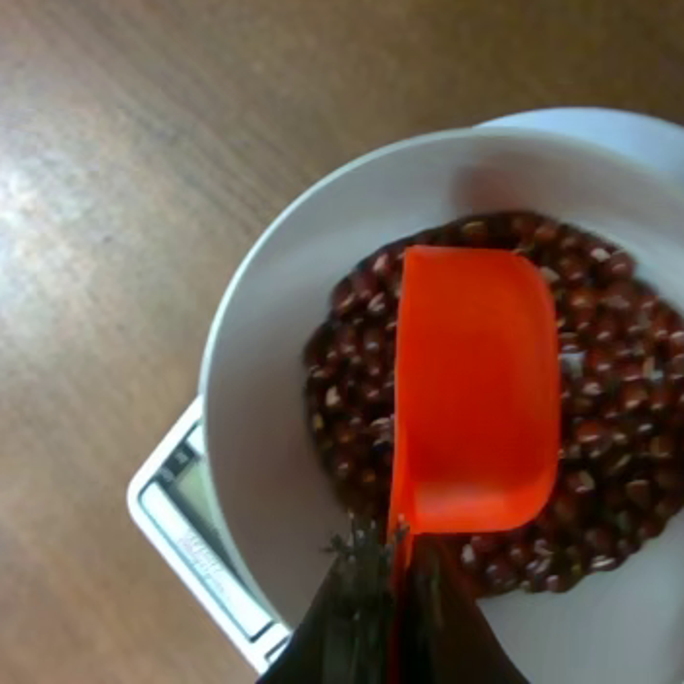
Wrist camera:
The depth of the glossy orange-red plastic scoop @ (477, 432) is 11 cm.
The bowl @ (649, 622) is at a depth of 13 cm.
The breadth of the glossy orange-red plastic scoop @ (477, 432) is about 3 cm.
The overall length of the glossy orange-red plastic scoop @ (477, 432) works out to 5 cm.
